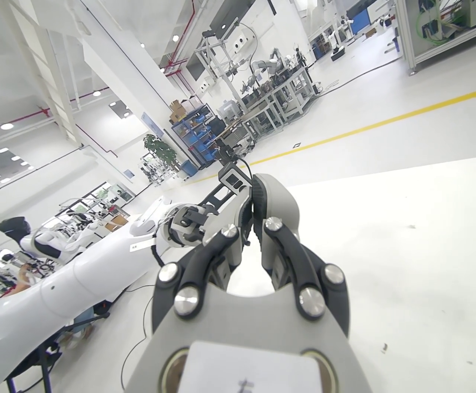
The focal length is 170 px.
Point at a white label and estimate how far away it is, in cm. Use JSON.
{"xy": [214, 367], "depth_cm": 4.4}
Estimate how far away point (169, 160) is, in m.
5.16
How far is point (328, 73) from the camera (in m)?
4.61
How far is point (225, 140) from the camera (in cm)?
418.7
